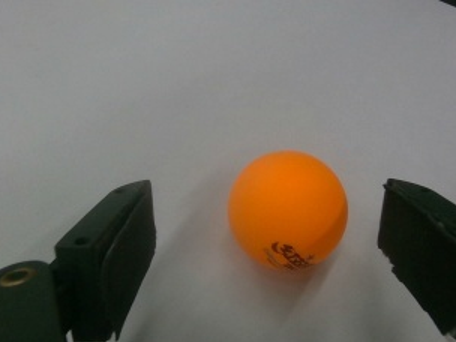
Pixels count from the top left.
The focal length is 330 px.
1. Does the orange ball at <287, 207> measure wider than 5 cm across? Write 1 for yes and 0 for no.
0
2. Could you estimate how far the bench at <66, 90> is from the camera?
15.8 cm.
